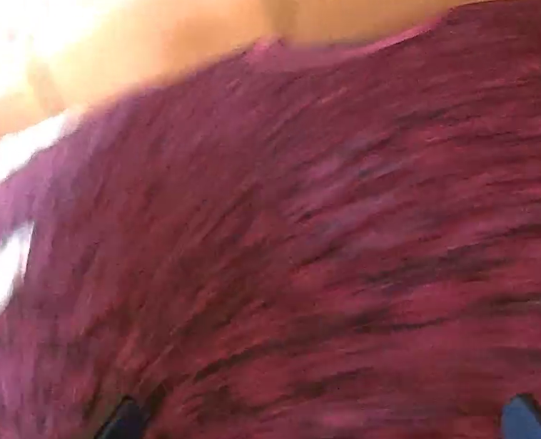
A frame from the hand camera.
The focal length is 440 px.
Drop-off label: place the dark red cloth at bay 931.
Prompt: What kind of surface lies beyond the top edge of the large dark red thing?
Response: a blurry tan or orange-brown surface

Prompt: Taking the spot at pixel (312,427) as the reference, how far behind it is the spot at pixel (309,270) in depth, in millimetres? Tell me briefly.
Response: The gap is 48 millimeters.

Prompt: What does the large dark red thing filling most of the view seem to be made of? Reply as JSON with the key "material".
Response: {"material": "fabric"}

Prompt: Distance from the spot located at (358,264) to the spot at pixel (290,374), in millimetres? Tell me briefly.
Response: That's roughly 58 millimeters.

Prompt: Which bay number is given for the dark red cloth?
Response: bay 931

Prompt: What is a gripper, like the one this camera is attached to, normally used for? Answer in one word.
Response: grasping

